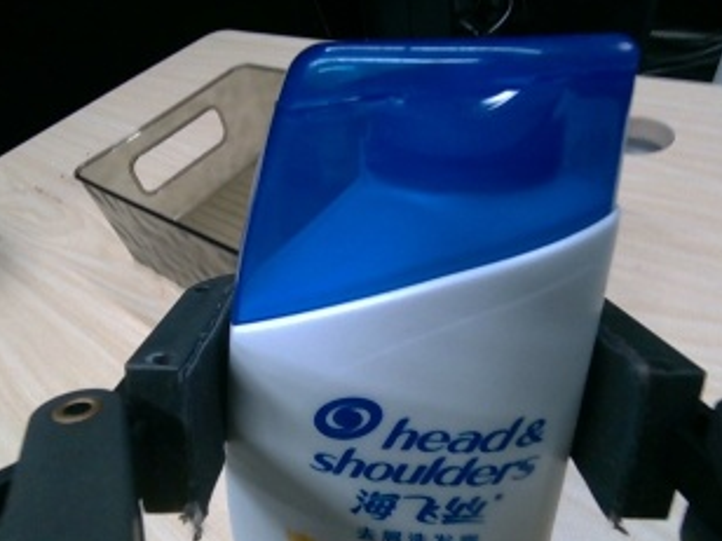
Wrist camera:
The image puts the grey bin at (181,202) at a depth of 38 cm.
In this image, the surface at (624,272) is behind the surface at (451,500) by roughly 21 cm.
The shampoo bottle at (427,317) lies at roughly 7 cm from the camera.
